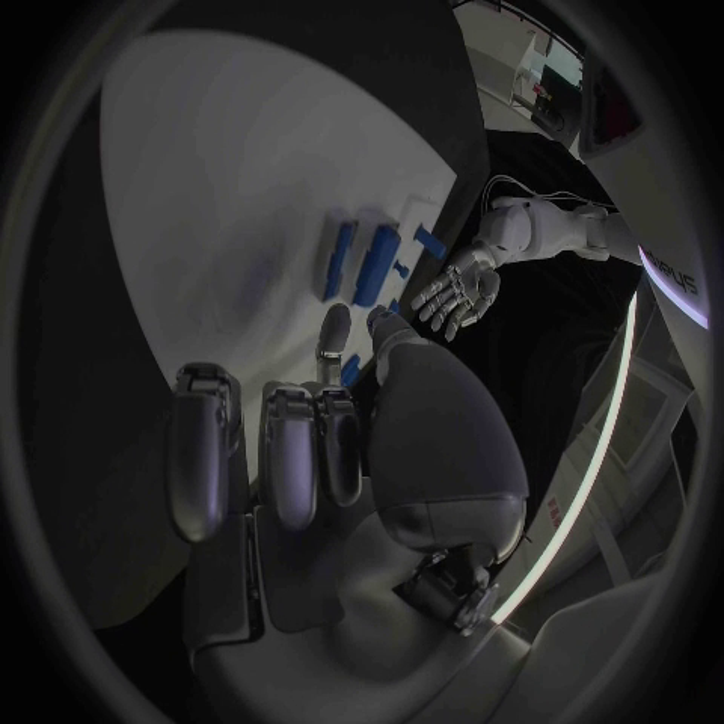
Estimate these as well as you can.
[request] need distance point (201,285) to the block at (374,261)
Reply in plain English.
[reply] The direct distance between point (201,285) and the block at (374,261) works out to 12.1 centimeters.
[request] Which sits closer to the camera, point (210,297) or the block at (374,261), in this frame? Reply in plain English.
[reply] Of point (210,297) and the block at (374,261), the shallower in depth is point (210,297).
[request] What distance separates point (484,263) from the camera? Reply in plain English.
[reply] The z-distance from the camera to point (484,263) is 36.4 centimeters.
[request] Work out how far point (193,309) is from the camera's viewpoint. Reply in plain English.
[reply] Along the camera's viewing axis, point (193,309) is 7.8 centimeters out.
